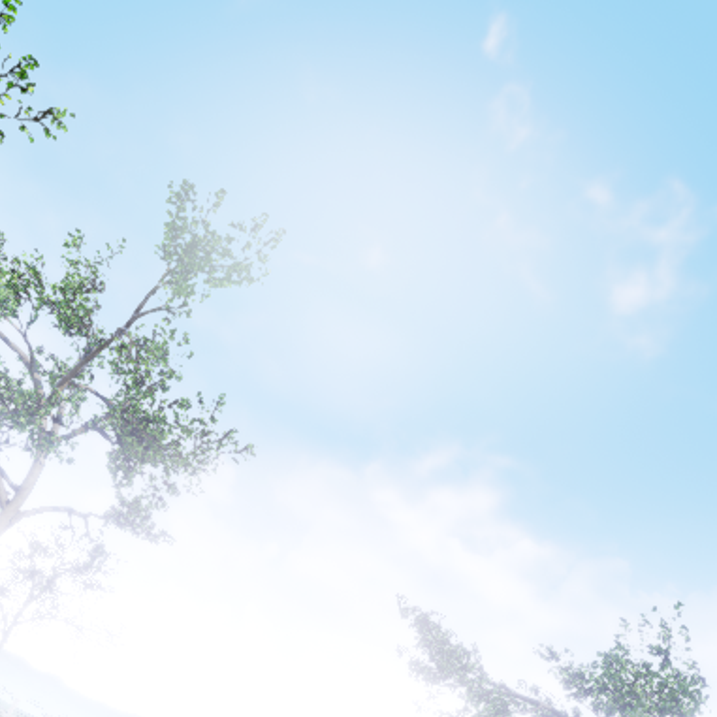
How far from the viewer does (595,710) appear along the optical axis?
16.4 metres

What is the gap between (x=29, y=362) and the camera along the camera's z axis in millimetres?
41811

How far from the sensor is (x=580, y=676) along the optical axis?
16687mm

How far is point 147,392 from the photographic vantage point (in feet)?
116

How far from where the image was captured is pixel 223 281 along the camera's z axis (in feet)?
122

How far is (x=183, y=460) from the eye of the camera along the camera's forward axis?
39278mm

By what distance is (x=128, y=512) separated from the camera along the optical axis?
154ft
